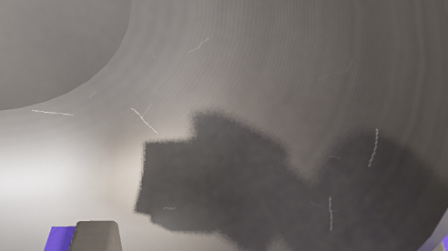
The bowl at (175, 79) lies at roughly 6.1 in from the camera.
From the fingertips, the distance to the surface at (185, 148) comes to 1.2 in.
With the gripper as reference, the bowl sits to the left.
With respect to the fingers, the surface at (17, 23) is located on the left.
